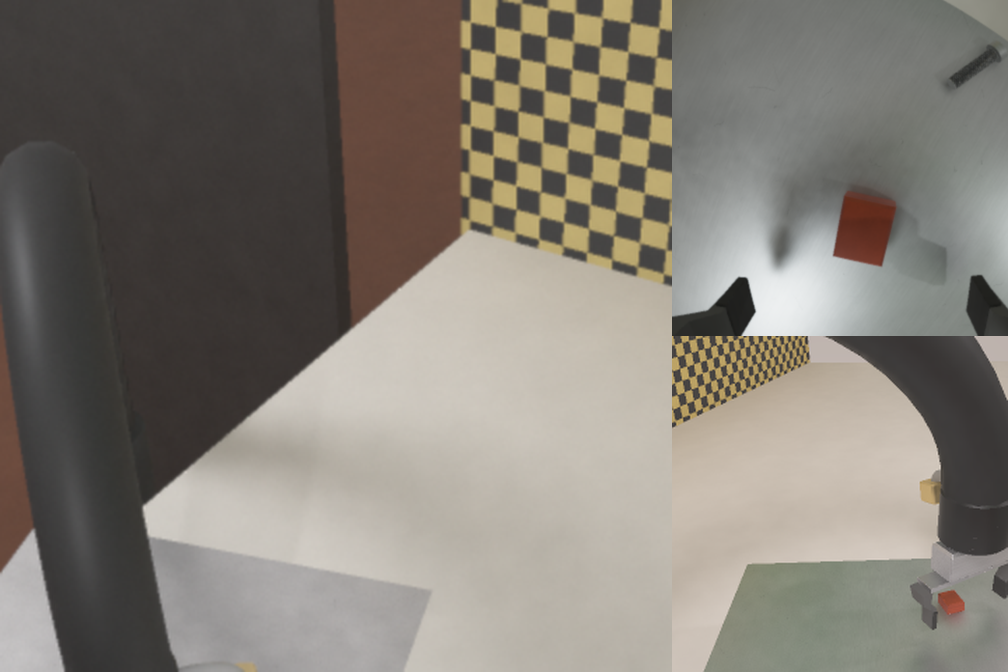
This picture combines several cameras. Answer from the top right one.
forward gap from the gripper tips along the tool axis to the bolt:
13mm.
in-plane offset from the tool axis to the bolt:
Right: 51mm; up: 98mm.
